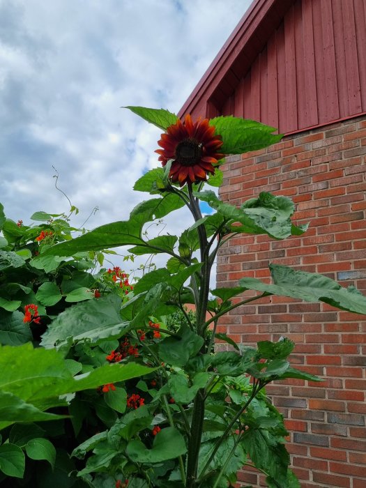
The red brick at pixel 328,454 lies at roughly 2.94 metres from the camera.
